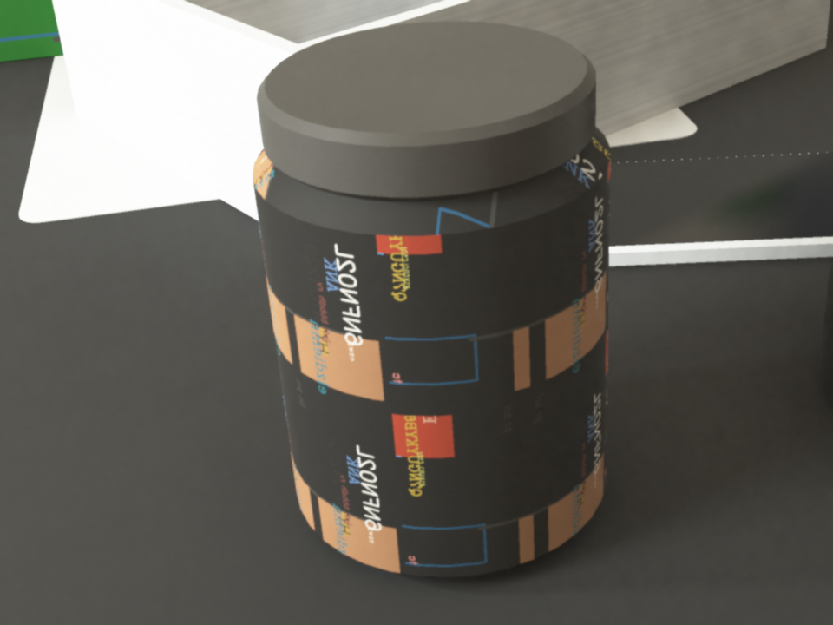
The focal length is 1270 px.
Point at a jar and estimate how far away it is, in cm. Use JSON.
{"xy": [439, 290], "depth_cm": 26.0}
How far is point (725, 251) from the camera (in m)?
0.431
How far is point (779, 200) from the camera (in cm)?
45.6
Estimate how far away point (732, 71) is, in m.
0.574
